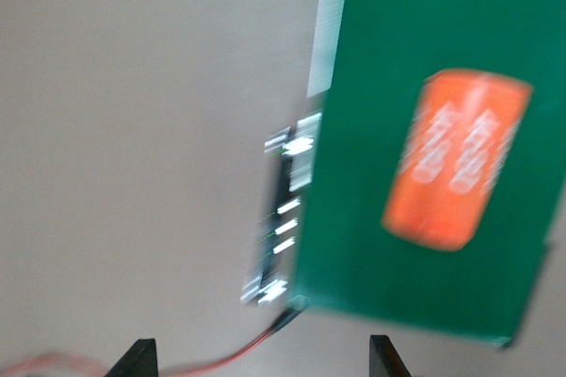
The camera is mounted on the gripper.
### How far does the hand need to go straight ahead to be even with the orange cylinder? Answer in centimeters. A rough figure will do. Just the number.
5

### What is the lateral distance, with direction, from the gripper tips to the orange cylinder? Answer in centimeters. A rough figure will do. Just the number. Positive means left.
-11

